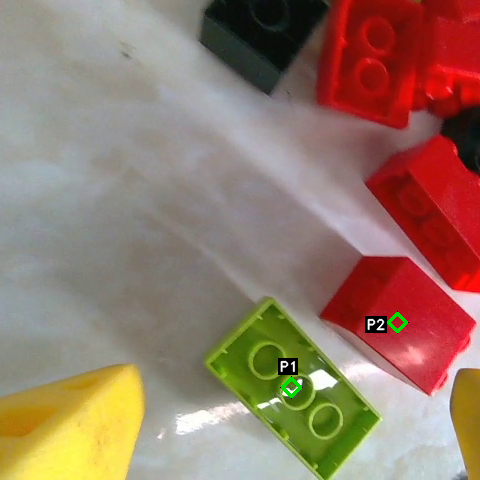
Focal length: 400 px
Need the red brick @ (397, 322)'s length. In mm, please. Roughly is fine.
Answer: 47 mm
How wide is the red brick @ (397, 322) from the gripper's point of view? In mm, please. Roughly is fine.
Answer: 32 mm
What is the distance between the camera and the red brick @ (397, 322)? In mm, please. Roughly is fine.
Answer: 131 mm
